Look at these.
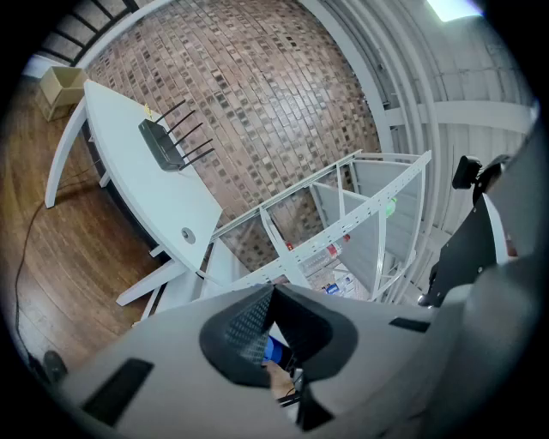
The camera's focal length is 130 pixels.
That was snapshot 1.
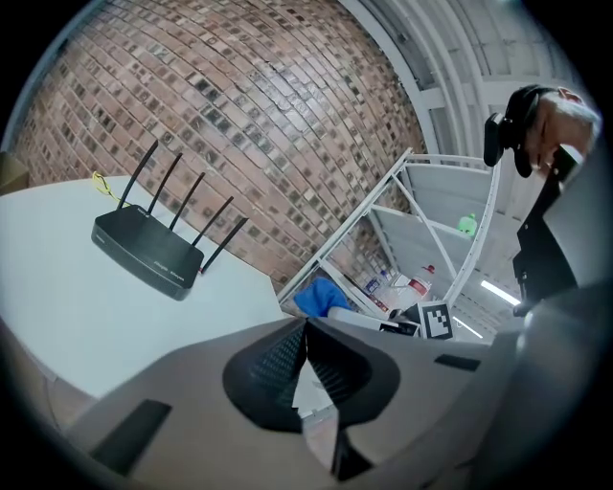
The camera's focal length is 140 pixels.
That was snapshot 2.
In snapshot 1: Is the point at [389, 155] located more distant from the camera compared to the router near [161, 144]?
Yes
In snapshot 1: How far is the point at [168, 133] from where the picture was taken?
It's 19.9 inches away.
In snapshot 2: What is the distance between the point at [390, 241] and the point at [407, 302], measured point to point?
Straight line: 21.2 inches.
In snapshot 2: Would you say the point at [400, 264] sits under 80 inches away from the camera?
Yes
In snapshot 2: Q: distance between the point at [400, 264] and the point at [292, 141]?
About 50.8 inches apart.
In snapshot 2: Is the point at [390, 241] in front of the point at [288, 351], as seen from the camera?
No
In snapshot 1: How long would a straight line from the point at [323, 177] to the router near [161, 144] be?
Close to 43.4 inches.
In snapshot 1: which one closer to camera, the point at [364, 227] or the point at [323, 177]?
The point at [364, 227] is nearer the lens.
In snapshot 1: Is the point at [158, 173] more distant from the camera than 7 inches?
Yes
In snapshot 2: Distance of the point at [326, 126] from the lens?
About 23.4 inches.
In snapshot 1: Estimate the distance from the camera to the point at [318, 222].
47.1 inches from the camera.
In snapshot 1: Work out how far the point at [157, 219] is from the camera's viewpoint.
Its depth is about 12.3 inches.
